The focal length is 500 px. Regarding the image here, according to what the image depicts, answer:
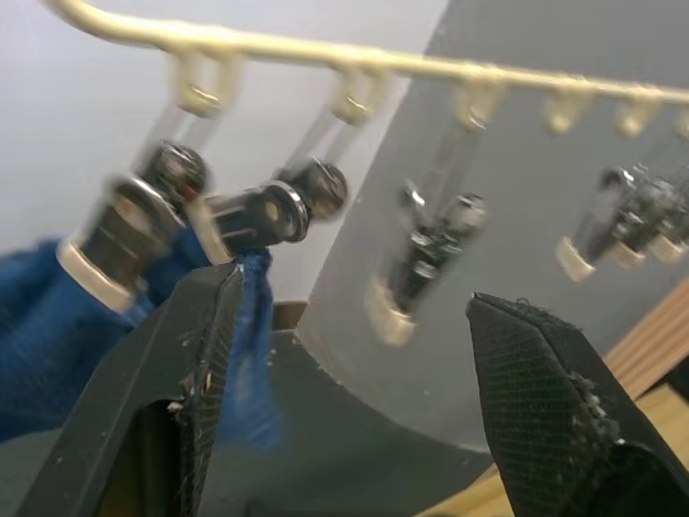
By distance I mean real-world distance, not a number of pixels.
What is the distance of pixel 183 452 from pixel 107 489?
0.038ft

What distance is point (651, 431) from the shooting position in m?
0.066

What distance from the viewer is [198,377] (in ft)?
0.222

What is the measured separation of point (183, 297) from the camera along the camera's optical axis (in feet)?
0.265

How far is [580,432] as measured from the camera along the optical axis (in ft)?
0.225

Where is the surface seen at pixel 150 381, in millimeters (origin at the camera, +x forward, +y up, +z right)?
(64, -16, -26)

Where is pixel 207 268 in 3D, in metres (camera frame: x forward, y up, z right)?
(0.095, -0.002, -0.026)

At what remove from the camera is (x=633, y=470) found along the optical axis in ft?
0.210

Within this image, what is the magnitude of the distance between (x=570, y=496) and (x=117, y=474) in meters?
0.060

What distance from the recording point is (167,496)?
66 mm

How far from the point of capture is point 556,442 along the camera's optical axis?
7.3 cm

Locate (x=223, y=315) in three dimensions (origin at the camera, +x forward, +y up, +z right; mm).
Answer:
(81, -9, -20)

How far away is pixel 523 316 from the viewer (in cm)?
9.0

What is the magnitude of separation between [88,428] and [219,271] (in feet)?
0.128

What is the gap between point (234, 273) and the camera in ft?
0.308
